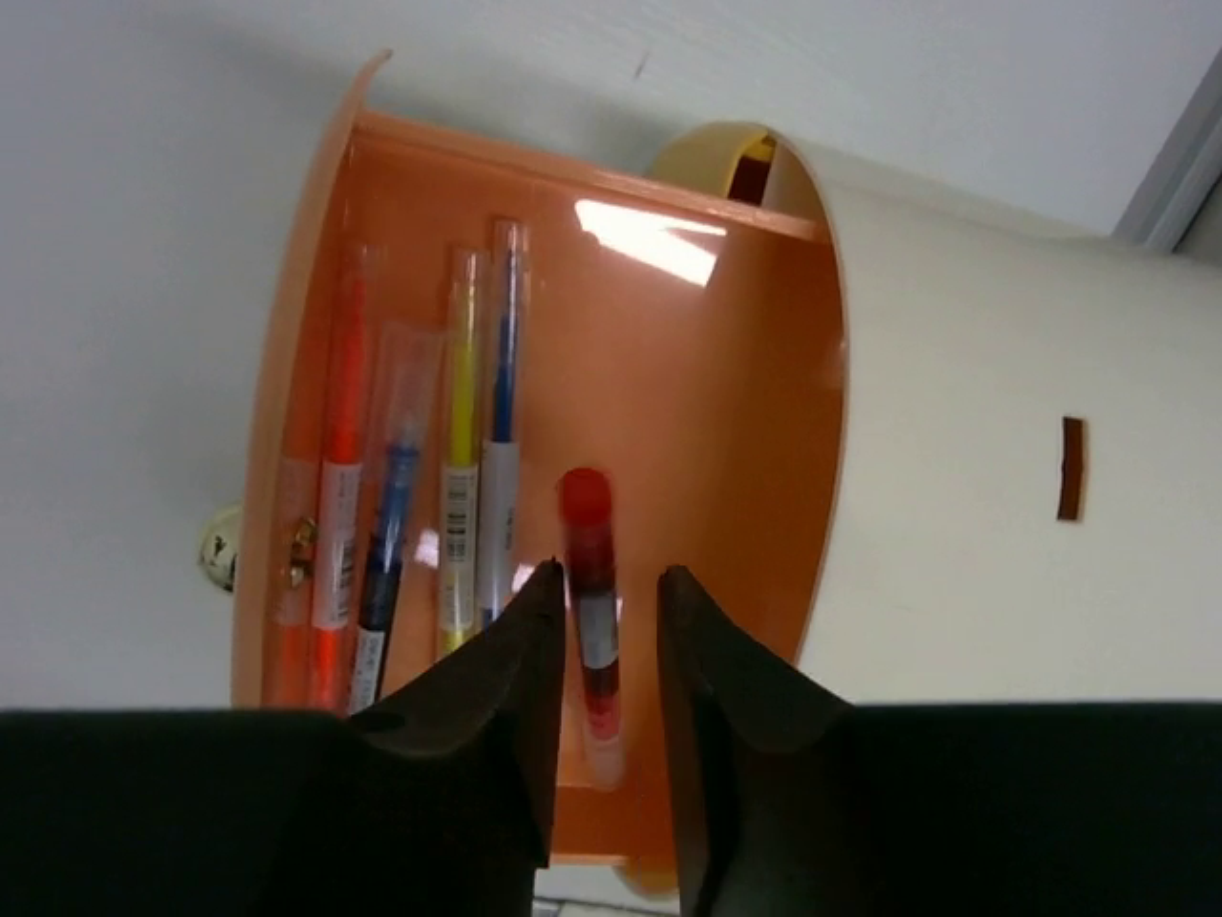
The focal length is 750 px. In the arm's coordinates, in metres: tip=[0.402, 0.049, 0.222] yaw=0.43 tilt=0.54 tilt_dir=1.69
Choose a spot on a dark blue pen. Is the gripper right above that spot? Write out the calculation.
Dark blue pen: pixel (384, 568)
Where the gripper would land: (576, 482)
Gap right in the picture ≈ -0.050 m
Gap up in the picture ≈ -0.021 m
Picture right, in the arm's axes = (cos(yaw), sin(yaw)) = (cos(0.43), sin(0.43)) = (0.909, 0.417)
Picture up, in the arm's axes = (-sin(yaw), cos(yaw)) = (-0.417, 0.909)
Move = gap right * picture right + gap up * picture up = -0.050 * (0.909, 0.417) + (-0.021) * (-0.417, 0.909) = (-0.037, -0.040) m
Target = tip + move = (0.402, 0.049) + (-0.037, -0.040) = (0.365, 0.009) m
Distance to move = sqrt((-0.037)^2 + (-0.040)^2) = 0.054 m
Lined up (within 0.02 m)? 0.054 >= 0.02, so no
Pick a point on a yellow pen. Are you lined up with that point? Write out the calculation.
Yellow pen: pixel (461, 463)
Where the gripper would land: (576, 482)
Gap right in the picture ≈ -0.028 m
Gap up in the picture ≈ 0.008 m
Picture right, in the arm's axes = (cos(yaw), sin(yaw)) = (cos(0.43), sin(0.43)) = (0.909, 0.417)
Picture up, in the arm's axes = (-sin(yaw), cos(yaw)) = (-0.417, 0.909)
Move = gap right * picture right + gap up * picture up = -0.028 * (0.909, 0.417) + 0.008 * (-0.417, 0.909) = (-0.029, -0.004) m
Target = tip + move = (0.402, 0.049) + (-0.029, -0.004) = (0.373, 0.045) m
Distance to move = sqrt((-0.029)^2 + (-0.004)^2) = 0.029 m
Lined up (within 0.02 m)? 0.029 >= 0.02, so no
